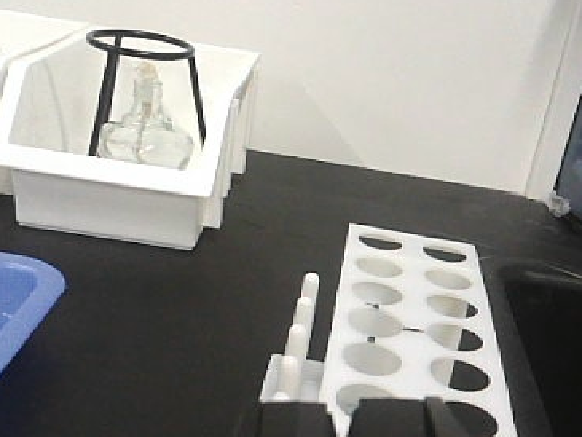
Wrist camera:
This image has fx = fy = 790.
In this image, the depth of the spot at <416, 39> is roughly 77.7 centimeters.
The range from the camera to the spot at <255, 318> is 50.9 centimeters.
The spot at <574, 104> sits 77.0 centimeters from the camera.
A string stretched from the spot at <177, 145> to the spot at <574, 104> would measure 39.1 centimeters.
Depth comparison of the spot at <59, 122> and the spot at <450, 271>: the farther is the spot at <59, 122>.
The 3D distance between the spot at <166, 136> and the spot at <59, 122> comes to 8.4 centimeters.
